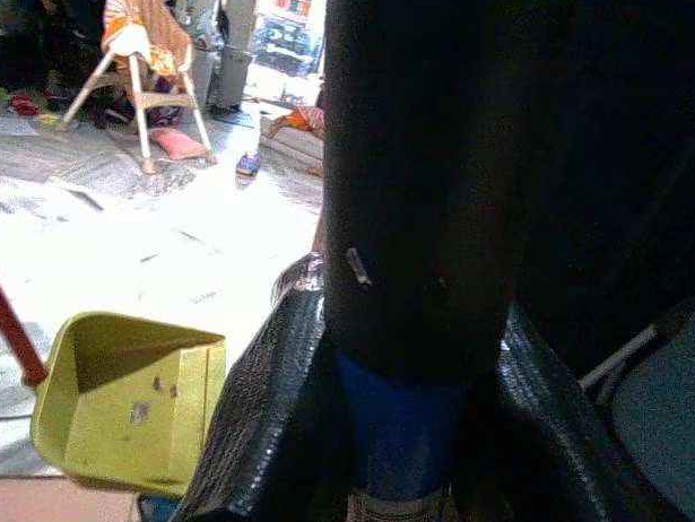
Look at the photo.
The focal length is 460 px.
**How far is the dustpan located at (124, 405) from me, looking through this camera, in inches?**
Approximately 29.2 in

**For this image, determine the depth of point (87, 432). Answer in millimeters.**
Approximately 694 mm

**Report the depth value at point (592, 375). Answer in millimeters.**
Approximately 914 mm

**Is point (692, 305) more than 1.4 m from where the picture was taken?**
No

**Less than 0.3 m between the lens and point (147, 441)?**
No

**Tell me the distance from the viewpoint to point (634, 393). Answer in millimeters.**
Approximately 813 mm

